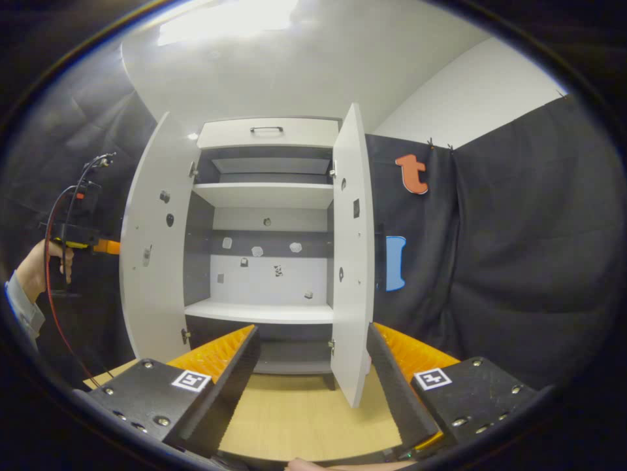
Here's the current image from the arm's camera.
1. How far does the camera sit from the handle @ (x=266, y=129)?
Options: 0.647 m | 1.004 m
0.647 m
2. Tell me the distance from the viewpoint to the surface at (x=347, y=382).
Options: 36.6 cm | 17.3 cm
36.6 cm
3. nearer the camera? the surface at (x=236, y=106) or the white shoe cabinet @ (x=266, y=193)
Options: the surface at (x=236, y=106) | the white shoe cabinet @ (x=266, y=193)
the white shoe cabinet @ (x=266, y=193)
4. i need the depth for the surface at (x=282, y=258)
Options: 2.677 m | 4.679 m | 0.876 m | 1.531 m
0.876 m
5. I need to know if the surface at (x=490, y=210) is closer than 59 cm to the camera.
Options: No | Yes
No
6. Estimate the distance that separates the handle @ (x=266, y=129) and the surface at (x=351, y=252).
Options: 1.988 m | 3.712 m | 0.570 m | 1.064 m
0.570 m
